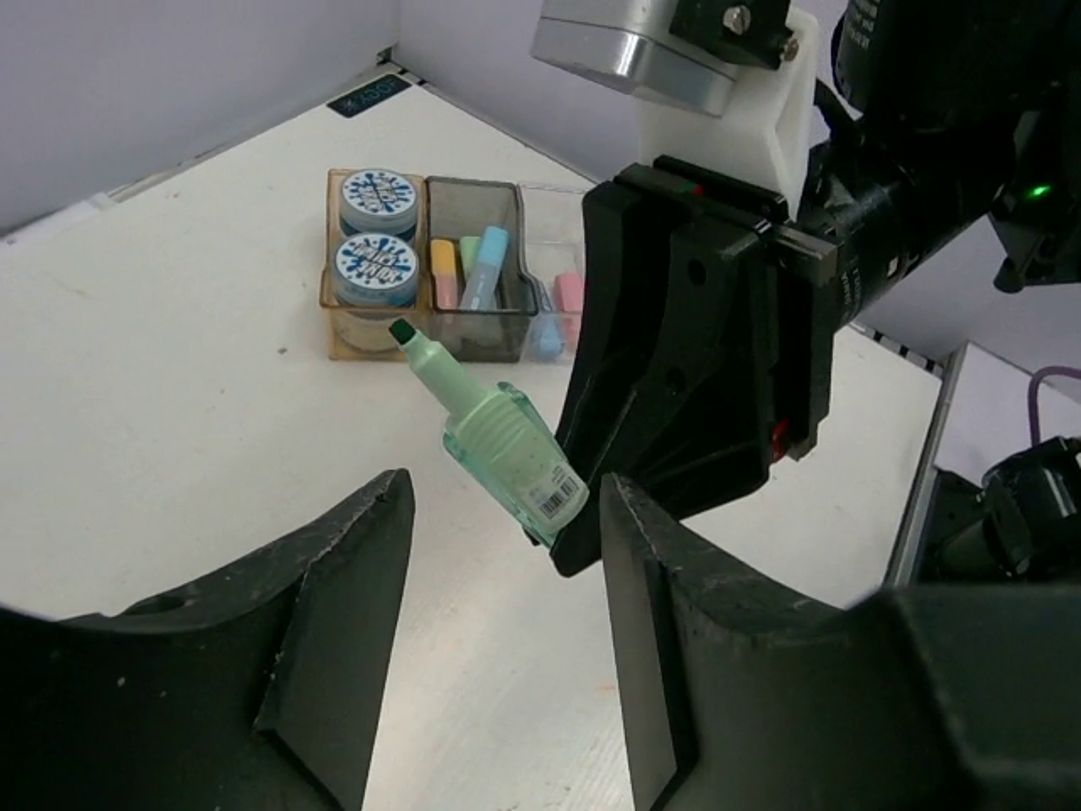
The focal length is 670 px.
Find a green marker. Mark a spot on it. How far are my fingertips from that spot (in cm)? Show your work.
Where the fingertips would meet: pixel (503, 486), depth ≈ 14.9 cm
Green marker: pixel (497, 435), depth ≈ 18.3 cm
Forward = object depth - fingertip depth = 18.3 - 14.9 = 3.4 cm
Right of the fingertips ≈ -0.3 cm
Down from the fingertips ≈ -1.0 cm
Total distance = √(forward² + right² + down²) = √(3.4² + (-0.3)² + (-1.0)²) = 3.6 cm
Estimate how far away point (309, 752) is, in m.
0.084
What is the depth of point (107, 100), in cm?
55.2
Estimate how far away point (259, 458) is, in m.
0.462
